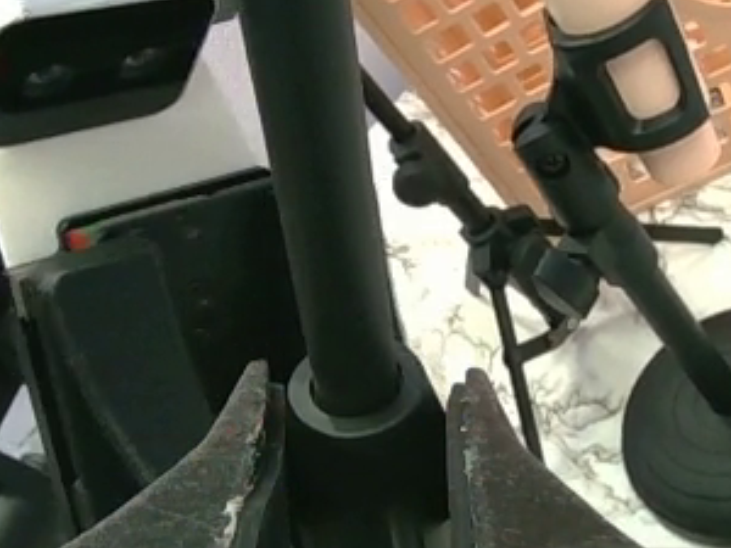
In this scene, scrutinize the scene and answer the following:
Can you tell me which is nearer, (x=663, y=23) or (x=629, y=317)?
(x=663, y=23)

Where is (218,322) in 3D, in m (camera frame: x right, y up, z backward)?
(-0.029, -0.010, -0.194)

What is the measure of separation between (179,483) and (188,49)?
108 millimetres

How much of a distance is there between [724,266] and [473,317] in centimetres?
15.4

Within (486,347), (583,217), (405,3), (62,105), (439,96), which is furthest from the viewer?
(486,347)

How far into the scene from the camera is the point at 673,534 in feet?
1.31

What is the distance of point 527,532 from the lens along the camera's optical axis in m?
0.08

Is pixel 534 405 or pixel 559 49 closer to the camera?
pixel 559 49

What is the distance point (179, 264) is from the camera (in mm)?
190

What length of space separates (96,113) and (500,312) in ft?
0.96

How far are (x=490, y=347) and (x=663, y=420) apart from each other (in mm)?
143

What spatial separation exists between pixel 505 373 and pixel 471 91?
6.05 inches

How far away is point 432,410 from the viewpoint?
11.9 centimetres

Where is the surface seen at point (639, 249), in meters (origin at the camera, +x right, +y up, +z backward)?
(0.097, 0.009, -0.331)

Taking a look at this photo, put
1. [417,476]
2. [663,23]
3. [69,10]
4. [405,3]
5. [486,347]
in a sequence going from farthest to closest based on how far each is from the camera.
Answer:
[486,347] > [405,3] > [663,23] > [69,10] > [417,476]

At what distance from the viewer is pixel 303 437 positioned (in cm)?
11.5

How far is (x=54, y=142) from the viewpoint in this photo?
18.8 cm

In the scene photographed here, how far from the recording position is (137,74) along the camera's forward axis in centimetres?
18.3

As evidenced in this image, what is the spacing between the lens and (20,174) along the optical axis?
18.5 cm

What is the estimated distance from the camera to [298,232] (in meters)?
0.11

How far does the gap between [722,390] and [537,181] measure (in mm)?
140

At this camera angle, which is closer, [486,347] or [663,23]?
[663,23]

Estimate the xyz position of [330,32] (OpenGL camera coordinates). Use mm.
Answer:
(-3, 23, -93)
